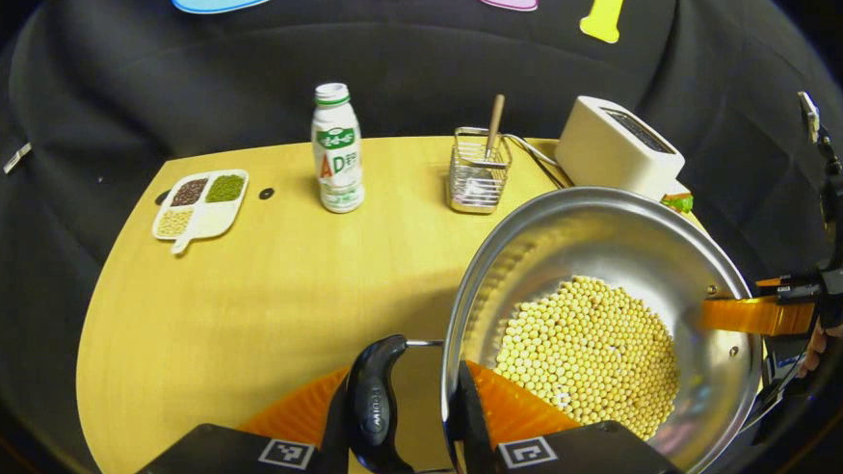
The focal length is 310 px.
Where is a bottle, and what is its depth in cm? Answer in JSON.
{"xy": [332, 129], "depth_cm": 33.7}
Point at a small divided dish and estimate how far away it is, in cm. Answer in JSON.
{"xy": [192, 219], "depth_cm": 39.4}
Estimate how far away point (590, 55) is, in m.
0.56
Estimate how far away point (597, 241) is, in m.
0.21
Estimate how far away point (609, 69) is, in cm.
59.5
